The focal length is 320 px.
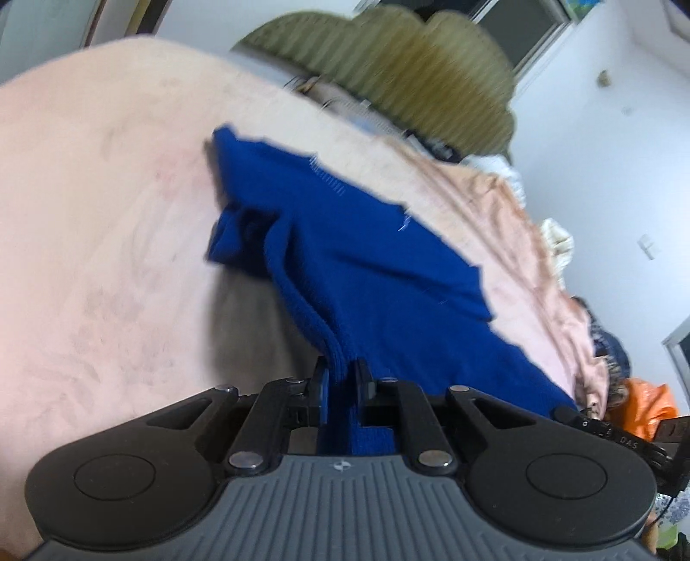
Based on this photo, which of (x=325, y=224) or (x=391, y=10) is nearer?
(x=325, y=224)

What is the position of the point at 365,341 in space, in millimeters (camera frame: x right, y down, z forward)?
(20, 45, 271)

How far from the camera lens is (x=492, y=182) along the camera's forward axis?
960 mm

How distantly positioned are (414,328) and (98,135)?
0.392 metres

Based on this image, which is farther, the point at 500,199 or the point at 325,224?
the point at 500,199

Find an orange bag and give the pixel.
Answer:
[647, 406]

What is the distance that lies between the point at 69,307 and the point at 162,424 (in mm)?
136

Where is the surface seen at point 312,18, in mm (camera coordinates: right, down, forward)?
(-125, -1191, 1067)

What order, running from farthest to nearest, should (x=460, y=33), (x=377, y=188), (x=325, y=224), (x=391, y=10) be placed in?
(x=460, y=33), (x=391, y=10), (x=377, y=188), (x=325, y=224)

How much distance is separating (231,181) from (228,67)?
0.539 meters

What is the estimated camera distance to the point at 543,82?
1.558 metres

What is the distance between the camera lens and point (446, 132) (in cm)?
175.2

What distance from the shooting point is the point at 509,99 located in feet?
5.332

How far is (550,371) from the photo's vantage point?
535mm

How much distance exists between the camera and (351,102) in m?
1.239

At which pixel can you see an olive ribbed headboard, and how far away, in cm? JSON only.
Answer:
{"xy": [414, 74], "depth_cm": 139.9}

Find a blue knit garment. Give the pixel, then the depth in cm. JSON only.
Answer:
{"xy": [380, 276], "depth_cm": 36.1}

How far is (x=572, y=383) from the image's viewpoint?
0.592 m

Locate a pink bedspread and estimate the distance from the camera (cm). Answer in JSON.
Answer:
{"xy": [108, 242], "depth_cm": 18.5}

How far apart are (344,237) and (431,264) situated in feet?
0.506

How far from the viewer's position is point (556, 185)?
6.458 feet
